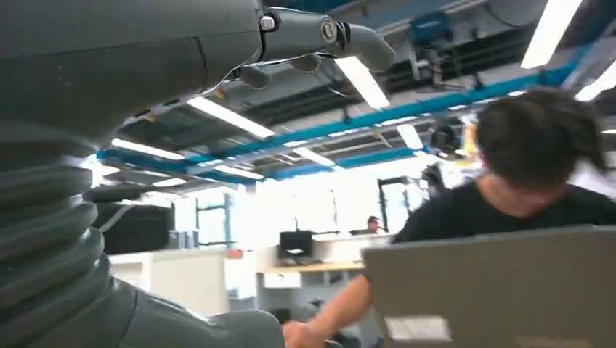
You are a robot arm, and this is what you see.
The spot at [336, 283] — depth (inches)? The spot at [336, 283] lies at roughly 91 inches from the camera.
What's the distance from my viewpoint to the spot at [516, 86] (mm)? Along the camera's viewing axis, the spot at [516, 86] is 3168 millimeters out.
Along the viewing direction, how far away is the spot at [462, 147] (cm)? From where the picture was taken, the spot at [462, 147] is about 177 centimeters away.
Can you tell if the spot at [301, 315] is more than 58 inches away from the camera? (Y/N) Y
